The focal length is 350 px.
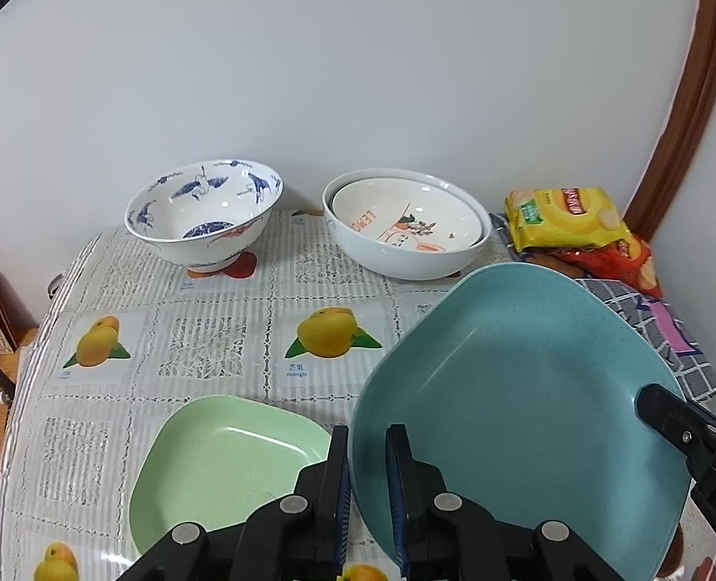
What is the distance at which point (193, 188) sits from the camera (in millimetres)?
406

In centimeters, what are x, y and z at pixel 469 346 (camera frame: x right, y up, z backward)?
(4.7, -2.3, -14.2)

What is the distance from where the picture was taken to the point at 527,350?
14.4 centimetres

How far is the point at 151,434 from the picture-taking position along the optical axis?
0.231 m

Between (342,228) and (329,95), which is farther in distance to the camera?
(329,95)

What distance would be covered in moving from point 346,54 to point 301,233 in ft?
0.790

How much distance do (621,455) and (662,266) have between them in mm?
638

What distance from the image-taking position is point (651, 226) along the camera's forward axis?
1.709 ft

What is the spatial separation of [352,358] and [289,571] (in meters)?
0.253

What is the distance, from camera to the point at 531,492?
0.367 feet

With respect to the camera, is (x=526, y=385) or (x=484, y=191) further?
(x=484, y=191)

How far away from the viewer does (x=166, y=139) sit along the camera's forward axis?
38.5 cm

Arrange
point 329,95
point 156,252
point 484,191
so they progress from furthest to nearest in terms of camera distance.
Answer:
point 484,191
point 329,95
point 156,252

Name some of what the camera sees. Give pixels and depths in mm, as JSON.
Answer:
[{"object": "light green square plate", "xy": [225, 464], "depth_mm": 217}, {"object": "blue-patterned bowl", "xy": [203, 214], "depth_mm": 415}, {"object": "table", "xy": [214, 345], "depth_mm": 302}, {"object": "square teal plate", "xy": [522, 407], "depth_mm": 131}]

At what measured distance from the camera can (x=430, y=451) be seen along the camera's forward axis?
0.389 ft

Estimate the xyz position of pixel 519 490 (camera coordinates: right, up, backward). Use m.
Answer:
(0.065, -0.078, -0.113)

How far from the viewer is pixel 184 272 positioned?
373 millimetres

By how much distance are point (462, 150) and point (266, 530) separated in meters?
0.512
